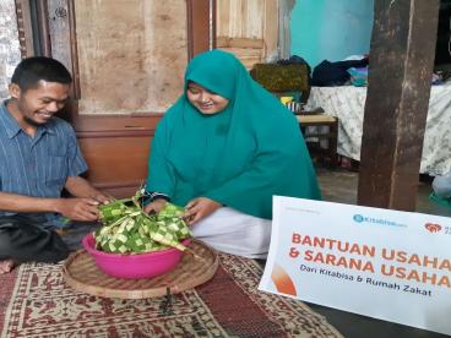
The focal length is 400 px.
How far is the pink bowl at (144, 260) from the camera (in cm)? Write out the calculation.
Edge pixels: (81, 243), (181, 260)
Actual size: about 37.2 cm
Apparent size = sqrt((181 - 81)^2 + (260 - 243)^2) = 101 px
Distance = focal length * actual size / apparent size = 400 * 37.2 / 101 = 147.3 cm
